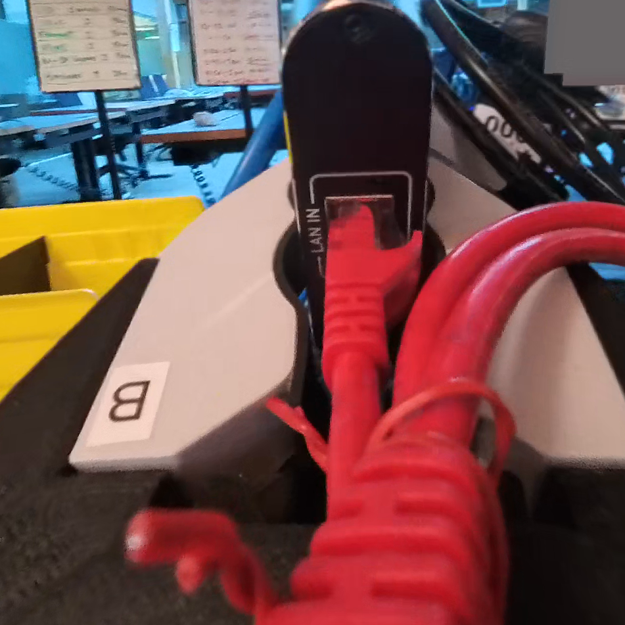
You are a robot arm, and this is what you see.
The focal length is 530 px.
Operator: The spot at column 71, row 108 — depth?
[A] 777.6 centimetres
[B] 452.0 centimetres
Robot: [B]
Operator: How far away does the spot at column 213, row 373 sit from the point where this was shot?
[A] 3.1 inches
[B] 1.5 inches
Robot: [A]
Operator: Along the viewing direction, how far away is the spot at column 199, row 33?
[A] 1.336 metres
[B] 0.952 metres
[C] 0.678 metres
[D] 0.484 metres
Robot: [A]
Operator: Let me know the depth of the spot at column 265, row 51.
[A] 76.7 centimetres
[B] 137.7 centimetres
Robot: [B]
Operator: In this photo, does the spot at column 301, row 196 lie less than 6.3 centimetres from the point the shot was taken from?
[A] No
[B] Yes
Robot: [A]
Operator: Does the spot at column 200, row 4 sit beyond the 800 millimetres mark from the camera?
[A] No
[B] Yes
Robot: [B]
